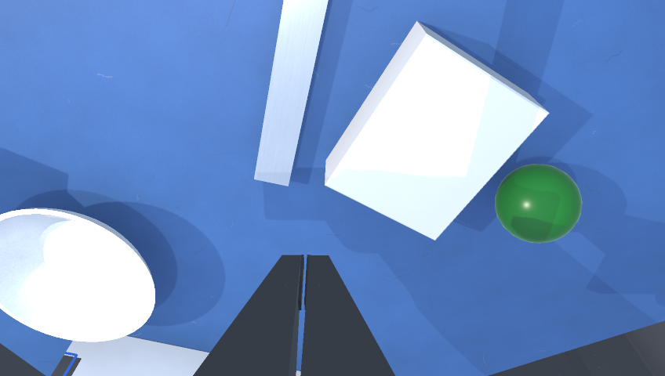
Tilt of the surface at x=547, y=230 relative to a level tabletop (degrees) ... 9°
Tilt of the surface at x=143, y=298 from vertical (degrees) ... 39°
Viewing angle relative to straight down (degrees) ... 31°
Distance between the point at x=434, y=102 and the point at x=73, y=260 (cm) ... 22cm
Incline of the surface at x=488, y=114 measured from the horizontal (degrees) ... 0°
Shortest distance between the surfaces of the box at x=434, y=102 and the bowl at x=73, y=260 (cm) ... 11cm
